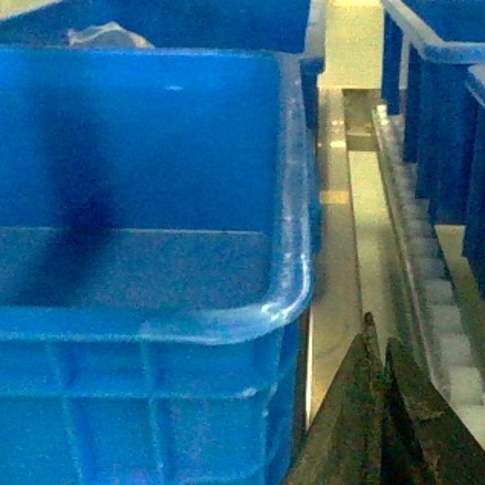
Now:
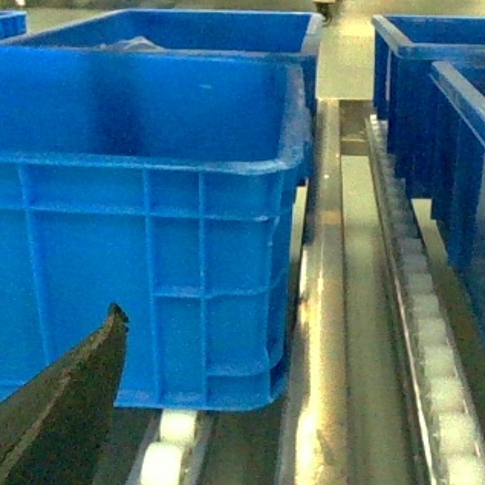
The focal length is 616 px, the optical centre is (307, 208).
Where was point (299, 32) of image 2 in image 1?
[299, 15]
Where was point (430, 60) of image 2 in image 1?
[466, 64]
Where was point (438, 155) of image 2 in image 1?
[475, 182]
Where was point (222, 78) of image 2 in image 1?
[209, 87]
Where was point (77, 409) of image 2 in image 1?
on the gripper
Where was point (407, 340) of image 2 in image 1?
hidden
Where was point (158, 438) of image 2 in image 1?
out of view
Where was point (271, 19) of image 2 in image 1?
out of view
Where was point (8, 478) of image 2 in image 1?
on the gripper
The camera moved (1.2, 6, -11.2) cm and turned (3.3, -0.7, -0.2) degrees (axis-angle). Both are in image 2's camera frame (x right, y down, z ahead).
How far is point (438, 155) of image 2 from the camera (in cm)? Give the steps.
Same point in image 1: (475, 182)
Lens distortion: small
Corrected for the turn = (475, 182) rotated by (-3.3, 0.7, 0.2) degrees = (483, 218)
Parallax in y = 218 - 155 = 63 px
Pixels from centre = 218 - 208 = 10 px
Depth = (focal length * move down - pixels from centre * move ahead) / parallax = (616 * 6 - 10 * (-11.2)) / 63 = (3696 - (-112)) / 63 = 3808 / 63 = 60.4 cm
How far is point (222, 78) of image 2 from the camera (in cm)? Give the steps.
Same point in image 1: (209, 87)
Lens distortion: small
Corrected for the turn = (209, 87) rotated by (-3.3, 0.7, 0.2) degrees = (218, 123)
Parallax in y = 123 - 78 = 45 px
Pixels from centre = 123 - 208 = -85 px
Depth = (focal length * move down - pixels from centre * move ahead) / parallax = (616 * 6 - (-85) * (-11.2)) / 45 = (3696 - 952) / 45 = 2744 / 45 = 61.0 cm
